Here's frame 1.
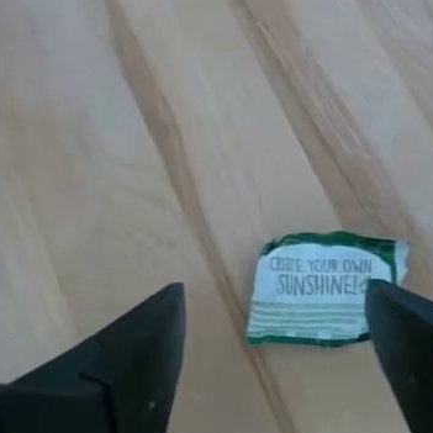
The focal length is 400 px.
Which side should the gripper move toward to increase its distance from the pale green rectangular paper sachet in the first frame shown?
left
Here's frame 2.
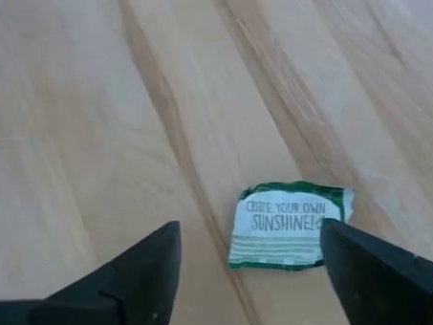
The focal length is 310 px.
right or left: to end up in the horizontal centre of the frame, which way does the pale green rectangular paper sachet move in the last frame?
left
